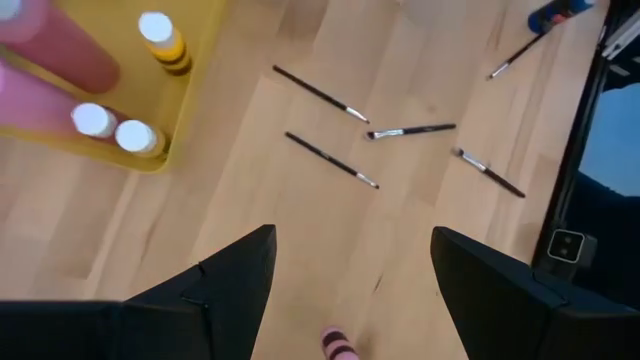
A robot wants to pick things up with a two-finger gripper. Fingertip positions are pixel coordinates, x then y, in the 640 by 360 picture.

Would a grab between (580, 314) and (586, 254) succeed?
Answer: No

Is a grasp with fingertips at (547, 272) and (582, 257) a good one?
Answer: Yes

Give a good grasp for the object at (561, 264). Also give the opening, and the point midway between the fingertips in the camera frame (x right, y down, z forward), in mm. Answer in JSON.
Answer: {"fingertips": [[563, 282], [567, 222]], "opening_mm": 89, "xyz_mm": [357, 102, 471]}

